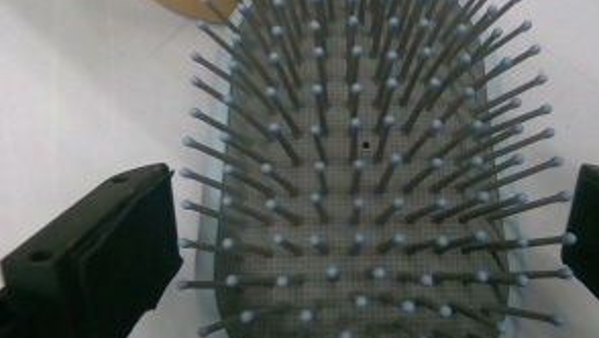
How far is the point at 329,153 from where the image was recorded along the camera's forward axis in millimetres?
85

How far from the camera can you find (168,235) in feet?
0.29

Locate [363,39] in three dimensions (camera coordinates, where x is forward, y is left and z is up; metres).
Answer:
(0.089, -0.013, 0.026)

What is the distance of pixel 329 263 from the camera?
0.08 metres

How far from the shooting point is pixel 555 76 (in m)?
0.12

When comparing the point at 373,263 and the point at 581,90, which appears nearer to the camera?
the point at 373,263

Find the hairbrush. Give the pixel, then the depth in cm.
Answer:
(361,235), 7.8 cm

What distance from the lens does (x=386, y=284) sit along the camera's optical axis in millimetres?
77

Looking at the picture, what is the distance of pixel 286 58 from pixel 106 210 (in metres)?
0.04

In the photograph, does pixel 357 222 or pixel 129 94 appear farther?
pixel 129 94

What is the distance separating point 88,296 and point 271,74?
0.180 feet

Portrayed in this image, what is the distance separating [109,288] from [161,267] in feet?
0.06

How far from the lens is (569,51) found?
0.401 feet

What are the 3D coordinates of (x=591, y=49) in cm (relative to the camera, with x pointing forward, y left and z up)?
(12.2, -8.5, 3.5)

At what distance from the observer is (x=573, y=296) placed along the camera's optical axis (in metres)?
0.10

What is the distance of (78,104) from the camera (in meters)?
0.13

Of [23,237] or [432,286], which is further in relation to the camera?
[23,237]
